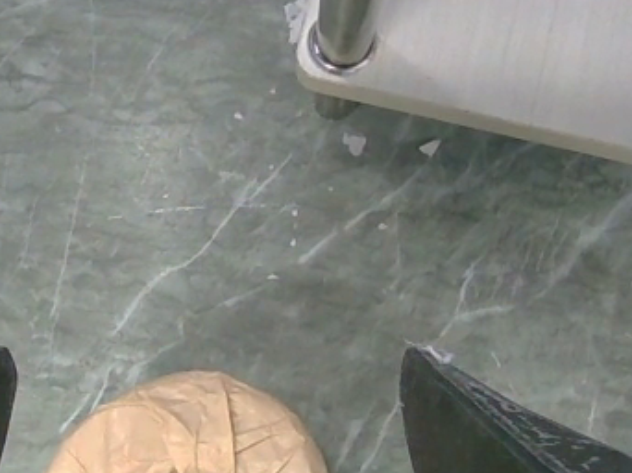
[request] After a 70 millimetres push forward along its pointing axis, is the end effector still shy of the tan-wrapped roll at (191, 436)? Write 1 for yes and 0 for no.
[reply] 0
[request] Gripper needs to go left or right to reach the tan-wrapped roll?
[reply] left
